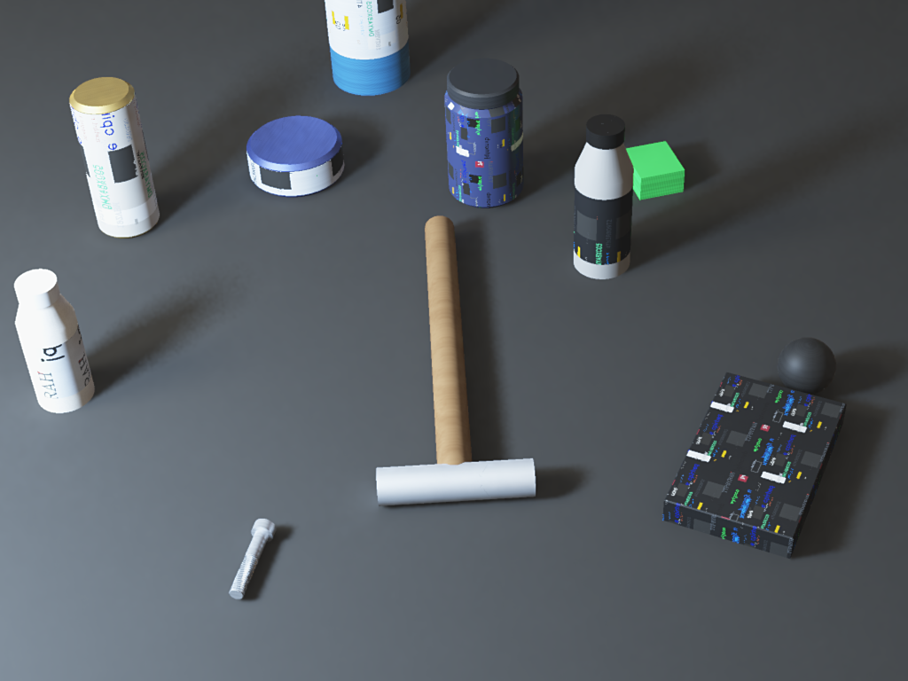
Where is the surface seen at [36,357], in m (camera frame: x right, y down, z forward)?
(-0.307, 0.013, 1.156)

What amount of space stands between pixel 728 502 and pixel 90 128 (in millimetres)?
596

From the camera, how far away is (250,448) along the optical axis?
1.155m

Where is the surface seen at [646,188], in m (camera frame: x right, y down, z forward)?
(0.167, -0.132, 1.360)

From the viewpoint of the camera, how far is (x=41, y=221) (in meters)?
1.377

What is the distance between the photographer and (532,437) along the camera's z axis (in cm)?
115.2

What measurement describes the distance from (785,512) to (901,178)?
44.1 cm

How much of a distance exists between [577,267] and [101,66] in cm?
57.2

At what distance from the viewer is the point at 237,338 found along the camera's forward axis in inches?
49.16

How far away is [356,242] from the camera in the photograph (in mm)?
1336

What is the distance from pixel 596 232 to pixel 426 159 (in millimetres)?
232

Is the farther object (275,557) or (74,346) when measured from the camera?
(74,346)

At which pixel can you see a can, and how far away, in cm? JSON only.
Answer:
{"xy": [295, 156], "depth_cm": 137.5}

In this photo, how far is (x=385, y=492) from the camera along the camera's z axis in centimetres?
108.9

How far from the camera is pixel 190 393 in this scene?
47.34 inches

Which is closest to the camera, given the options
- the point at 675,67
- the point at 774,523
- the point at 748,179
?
the point at 774,523

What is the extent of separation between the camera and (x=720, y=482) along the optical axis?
1.082m

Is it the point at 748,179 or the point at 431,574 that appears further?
the point at 748,179

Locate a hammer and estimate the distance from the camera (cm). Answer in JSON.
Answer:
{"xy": [450, 403], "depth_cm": 114.5}
